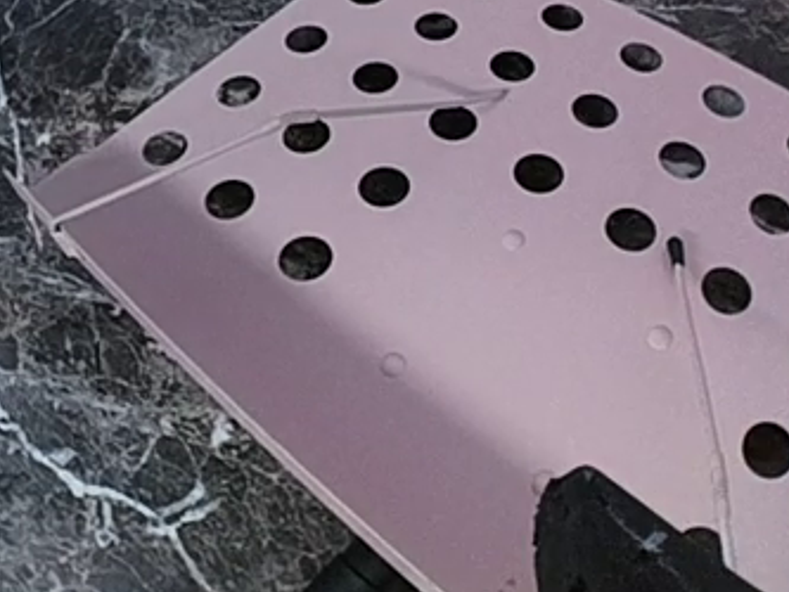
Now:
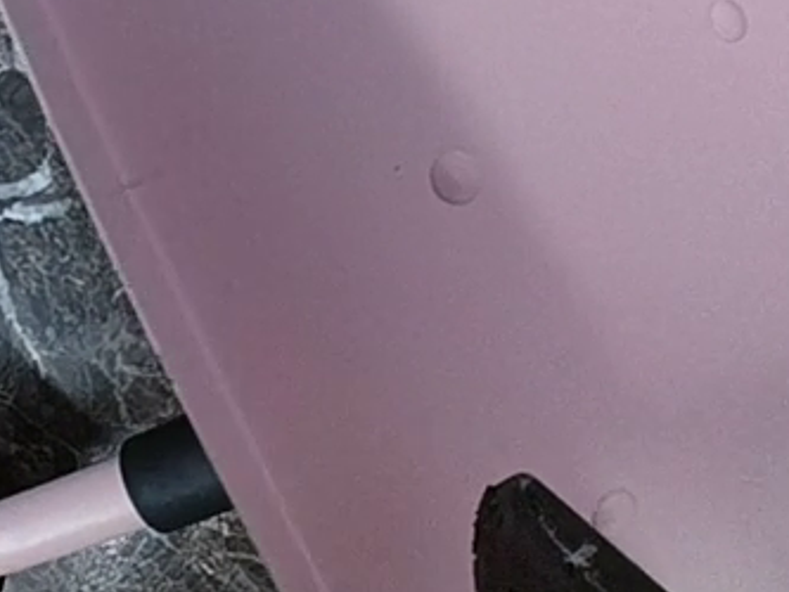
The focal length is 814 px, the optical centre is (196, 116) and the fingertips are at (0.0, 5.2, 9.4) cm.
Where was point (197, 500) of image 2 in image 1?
out of view
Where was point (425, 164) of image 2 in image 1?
[377, 368]
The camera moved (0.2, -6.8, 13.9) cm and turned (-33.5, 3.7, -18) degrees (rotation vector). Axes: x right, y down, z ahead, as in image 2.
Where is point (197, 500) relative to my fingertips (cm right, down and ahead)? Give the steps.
In image 1: out of view, so can't triangulate
Depth: about 16.3 cm
Right of the camera: about 0.0 cm
Down from the camera: about 8.3 cm
Offset = (right, down, depth) - fingertips = (0.0, 8.3, 16.3) - (0.0, 5.2, 9.4) = (0.0, 3.1, 6.9) cm
Would the fingertips close on that exact spot? no
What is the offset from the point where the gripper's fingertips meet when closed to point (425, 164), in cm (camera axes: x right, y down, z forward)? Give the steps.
In image 1: (377, 368)
Lens distortion: too large to triangulate
Depth: about 12.6 cm
Right of the camera = (x - centre x) * depth / focal length = (425 - 196) * 12.6 / 814 = 3.5 cm
Down from the camera = (y - centre y) * depth / focal length = (164 - 116) * 12.6 / 814 = 0.7 cm
Offset = (right, down, depth) - fingertips = (3.5, 0.7, 12.6) - (0.0, 5.2, 9.4) = (3.5, -4.5, 3.2) cm
Would the fingertips close on that exact spot? no
